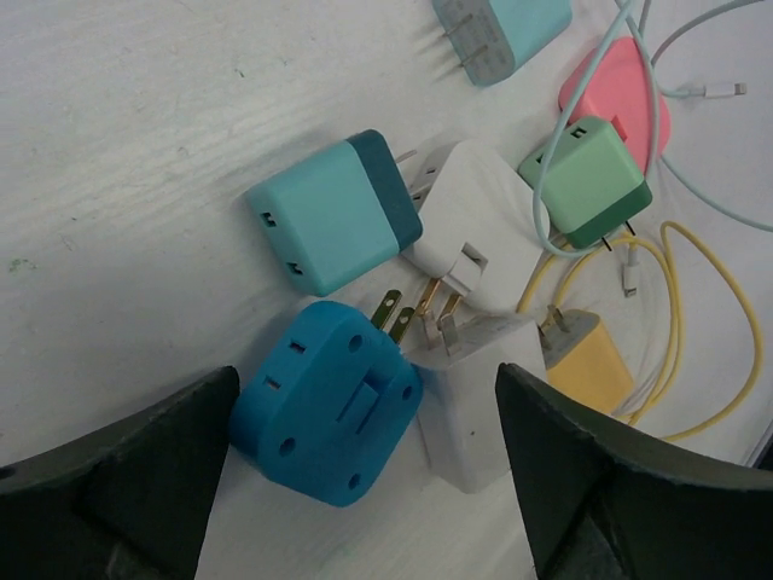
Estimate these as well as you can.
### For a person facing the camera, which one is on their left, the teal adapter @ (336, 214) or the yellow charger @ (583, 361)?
the yellow charger

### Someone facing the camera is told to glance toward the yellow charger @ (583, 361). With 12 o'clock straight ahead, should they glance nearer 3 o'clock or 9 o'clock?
9 o'clock

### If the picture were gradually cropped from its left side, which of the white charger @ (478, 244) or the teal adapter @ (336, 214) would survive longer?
the white charger

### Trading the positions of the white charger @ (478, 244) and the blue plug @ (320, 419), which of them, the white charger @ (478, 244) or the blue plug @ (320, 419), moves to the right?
the blue plug

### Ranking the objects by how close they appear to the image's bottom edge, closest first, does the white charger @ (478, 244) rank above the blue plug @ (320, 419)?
no

